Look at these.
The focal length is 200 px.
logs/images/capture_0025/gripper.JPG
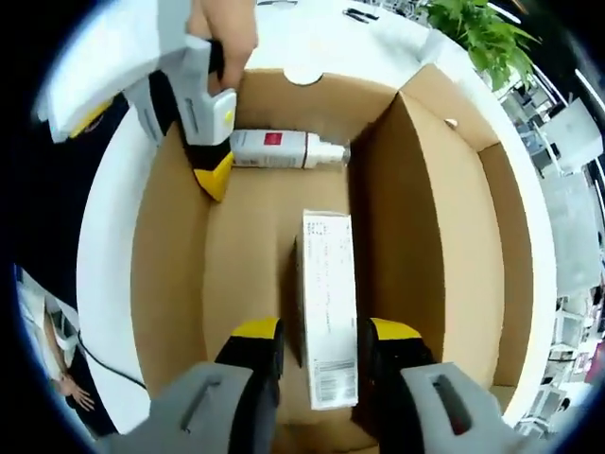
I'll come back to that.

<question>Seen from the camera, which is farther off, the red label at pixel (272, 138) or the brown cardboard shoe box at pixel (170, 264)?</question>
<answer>red label</answer>
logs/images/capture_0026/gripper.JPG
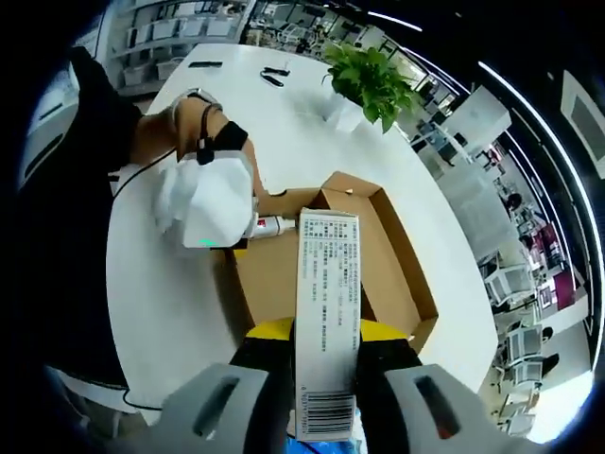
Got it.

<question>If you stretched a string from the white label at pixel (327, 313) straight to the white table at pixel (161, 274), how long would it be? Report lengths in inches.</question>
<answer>11.3</answer>
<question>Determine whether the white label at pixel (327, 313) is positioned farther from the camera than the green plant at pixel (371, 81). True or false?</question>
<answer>False</answer>
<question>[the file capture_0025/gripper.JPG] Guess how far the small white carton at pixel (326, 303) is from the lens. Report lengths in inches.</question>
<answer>4.0</answer>
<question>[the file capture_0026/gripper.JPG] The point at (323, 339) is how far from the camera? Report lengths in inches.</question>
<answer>3.1</answer>
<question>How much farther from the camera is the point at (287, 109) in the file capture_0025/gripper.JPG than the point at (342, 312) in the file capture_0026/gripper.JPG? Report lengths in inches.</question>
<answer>2.4</answer>
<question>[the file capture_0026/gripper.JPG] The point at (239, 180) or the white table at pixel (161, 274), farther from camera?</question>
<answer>white table at pixel (161, 274)</answer>
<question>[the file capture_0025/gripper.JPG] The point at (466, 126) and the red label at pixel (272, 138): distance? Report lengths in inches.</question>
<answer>7.8</answer>
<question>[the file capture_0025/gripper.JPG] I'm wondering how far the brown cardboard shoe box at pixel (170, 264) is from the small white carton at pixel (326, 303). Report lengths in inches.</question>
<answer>3.9</answer>
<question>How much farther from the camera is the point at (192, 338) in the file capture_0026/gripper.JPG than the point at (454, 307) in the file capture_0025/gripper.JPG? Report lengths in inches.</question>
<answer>5.1</answer>
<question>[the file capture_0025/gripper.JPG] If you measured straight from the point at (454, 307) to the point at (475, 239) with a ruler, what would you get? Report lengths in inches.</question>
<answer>2.4</answer>
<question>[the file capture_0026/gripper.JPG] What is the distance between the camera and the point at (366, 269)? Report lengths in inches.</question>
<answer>11.8</answer>
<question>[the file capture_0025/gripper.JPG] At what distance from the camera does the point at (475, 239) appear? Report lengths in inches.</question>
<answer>4.5</answer>
